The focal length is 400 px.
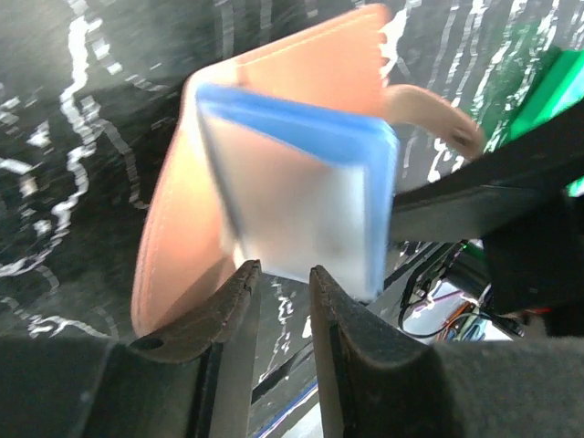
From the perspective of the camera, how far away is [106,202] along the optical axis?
130mm

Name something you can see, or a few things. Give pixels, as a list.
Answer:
- card holder (174,228)

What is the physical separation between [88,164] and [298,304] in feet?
0.626

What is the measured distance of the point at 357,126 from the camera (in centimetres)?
10.7

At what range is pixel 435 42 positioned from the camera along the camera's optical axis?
229 millimetres

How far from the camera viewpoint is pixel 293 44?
0.459 ft

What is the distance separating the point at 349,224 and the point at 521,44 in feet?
0.987

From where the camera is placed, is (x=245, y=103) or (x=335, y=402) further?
(x=245, y=103)

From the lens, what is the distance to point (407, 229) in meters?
0.174

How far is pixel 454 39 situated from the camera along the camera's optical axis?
0.245 metres

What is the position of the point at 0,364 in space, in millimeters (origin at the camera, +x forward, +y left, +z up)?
(32, 24, -12)

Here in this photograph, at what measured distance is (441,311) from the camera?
70.2 cm

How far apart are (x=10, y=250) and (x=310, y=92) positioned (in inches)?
4.43

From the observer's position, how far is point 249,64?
0.137 m

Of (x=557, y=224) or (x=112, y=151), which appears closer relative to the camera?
(x=112, y=151)

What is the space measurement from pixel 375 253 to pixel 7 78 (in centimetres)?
12.1

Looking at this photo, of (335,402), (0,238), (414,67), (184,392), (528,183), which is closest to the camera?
(184,392)

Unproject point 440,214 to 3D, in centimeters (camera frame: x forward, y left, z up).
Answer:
(16.2, -6.1, 0.2)
